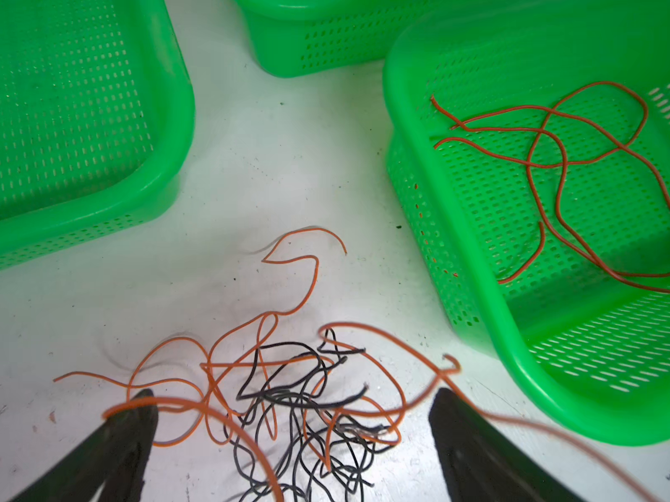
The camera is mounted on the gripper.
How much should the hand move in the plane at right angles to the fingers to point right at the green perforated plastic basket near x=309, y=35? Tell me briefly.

The move is 1.6cm to the right and 12.9cm up.

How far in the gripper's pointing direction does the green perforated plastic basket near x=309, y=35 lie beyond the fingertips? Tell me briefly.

About 22.0cm.

